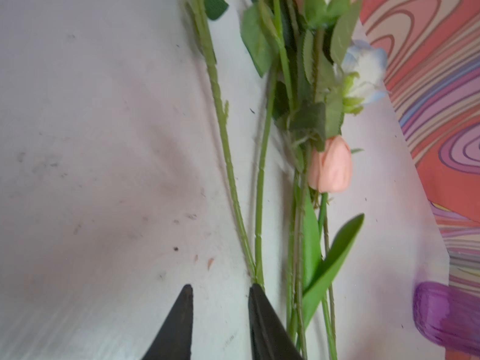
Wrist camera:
Seen from the camera, is the motion right or left when the hand shifts sideways from where the stem located at [202, 24] is to where the purple vase located at [459, 320] is?
Options: left | right

right

If the peach tulip located at [330, 170] tows the purple vase located at [459, 320] behind it, which way is the pair heading in the image, right or left?
Options: left | right

left

If the camera's view of one object were obstructed by the other after lining them up, which would be doing the obstructing, the peach tulip located at [330, 170] or the purple vase located at [459, 320]?
Options: the purple vase | the peach tulip

the peach tulip

Suppose a gust pushed the stem located at [202, 24] leftward in the camera's view. Would that bring it nearer to the peach tulip located at [330, 170] side to side?
Options: yes | no

no

If this were one lens of a stereo pair, which would show the larger disparity between left and right images: the peach tulip located at [330, 170] or the purple vase located at [459, 320]?
Options: the purple vase | the peach tulip

the peach tulip

